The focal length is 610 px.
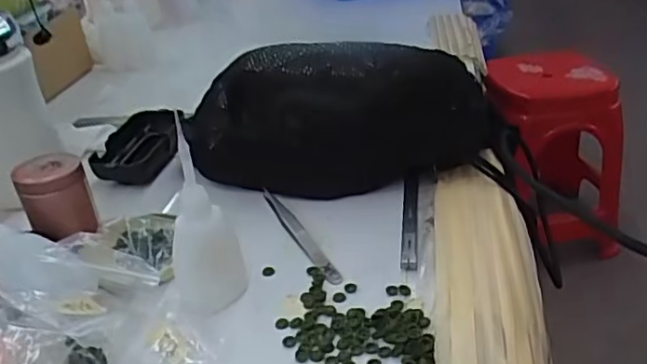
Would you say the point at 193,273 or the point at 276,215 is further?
the point at 276,215

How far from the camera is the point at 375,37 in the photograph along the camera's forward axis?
121.6 cm

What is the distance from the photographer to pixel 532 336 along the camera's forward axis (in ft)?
1.152

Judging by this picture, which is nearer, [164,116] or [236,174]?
[236,174]

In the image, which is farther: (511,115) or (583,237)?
(583,237)

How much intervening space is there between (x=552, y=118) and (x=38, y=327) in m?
1.344

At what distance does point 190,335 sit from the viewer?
365 millimetres

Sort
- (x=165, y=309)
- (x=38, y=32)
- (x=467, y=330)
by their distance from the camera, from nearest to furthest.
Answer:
(x=467, y=330)
(x=165, y=309)
(x=38, y=32)

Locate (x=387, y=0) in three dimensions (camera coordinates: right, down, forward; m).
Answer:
(0.114, -0.315, 1.085)

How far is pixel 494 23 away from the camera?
2.701 meters

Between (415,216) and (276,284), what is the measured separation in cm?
11.8

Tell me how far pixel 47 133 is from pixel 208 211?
22.1 centimetres

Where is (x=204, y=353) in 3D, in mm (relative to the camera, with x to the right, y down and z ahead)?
(-67, 97, 348)

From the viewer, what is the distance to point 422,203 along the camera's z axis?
481 millimetres

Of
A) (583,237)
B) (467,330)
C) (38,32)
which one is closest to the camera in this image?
(467,330)

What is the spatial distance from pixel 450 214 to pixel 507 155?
11.8cm

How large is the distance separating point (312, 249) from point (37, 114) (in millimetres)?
256

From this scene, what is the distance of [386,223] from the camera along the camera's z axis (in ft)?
1.476

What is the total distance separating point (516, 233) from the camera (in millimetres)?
441

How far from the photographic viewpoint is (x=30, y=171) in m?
0.438

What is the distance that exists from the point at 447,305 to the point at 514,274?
0.193ft

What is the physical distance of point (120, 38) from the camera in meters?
0.844

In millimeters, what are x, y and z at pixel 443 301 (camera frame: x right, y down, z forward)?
(74, 74, 372)
